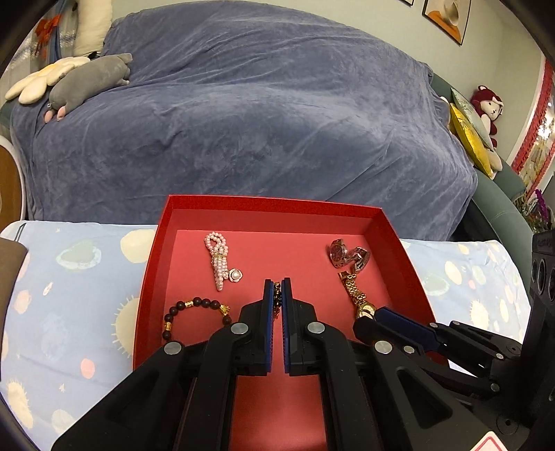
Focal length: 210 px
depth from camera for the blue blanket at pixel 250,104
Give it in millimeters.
545 mm
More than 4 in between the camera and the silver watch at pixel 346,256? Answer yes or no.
Yes
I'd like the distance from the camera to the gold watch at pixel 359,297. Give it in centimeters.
20.0 cm
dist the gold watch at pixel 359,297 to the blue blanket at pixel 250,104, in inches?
23.0 in
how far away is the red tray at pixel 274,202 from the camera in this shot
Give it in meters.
0.214 m
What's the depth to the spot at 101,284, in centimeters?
15.6 cm
